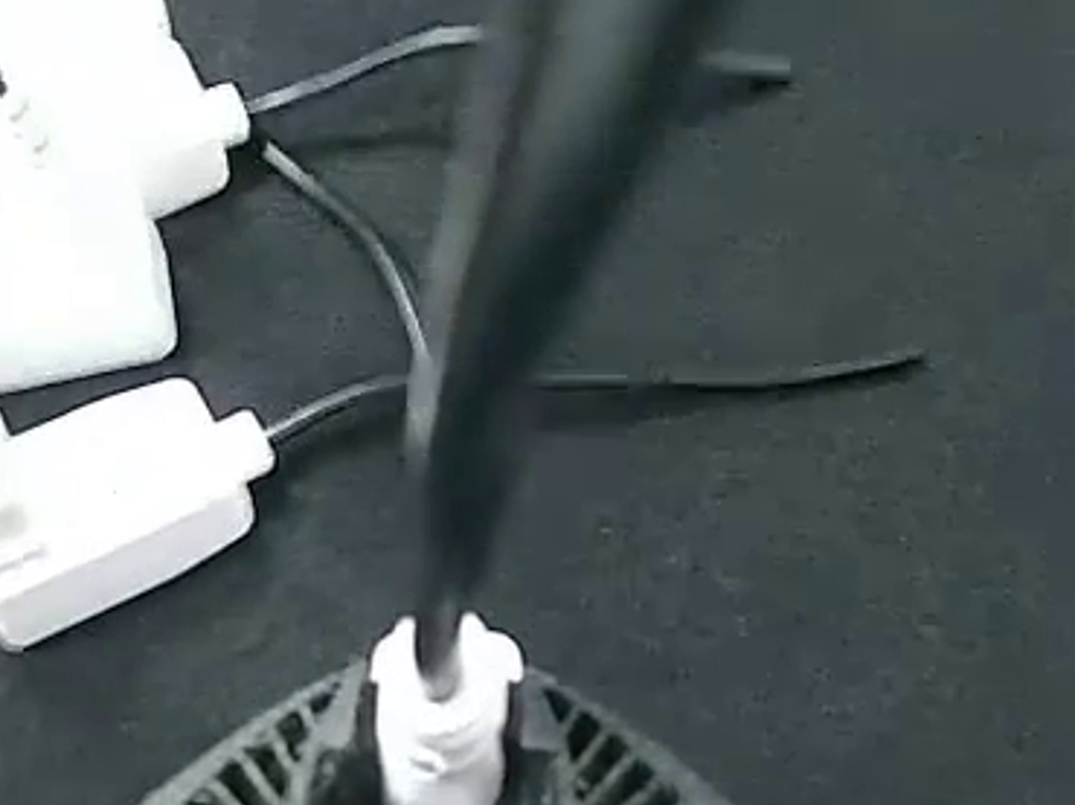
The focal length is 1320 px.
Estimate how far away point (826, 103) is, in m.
0.29
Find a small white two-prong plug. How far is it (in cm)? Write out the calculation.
Pixel: (437, 771)
Edge pixels: (377, 751), (502, 753)
Size in pixels = √((502 - 377)² + (753 - 751)²) = 125 px
Physical size ≈ 1.2 cm
Distance = focal length · physical size / size in pixels = 1320 · 1.2 / 125 = 12.7 cm
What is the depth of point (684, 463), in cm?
24.7
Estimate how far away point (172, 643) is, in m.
0.23
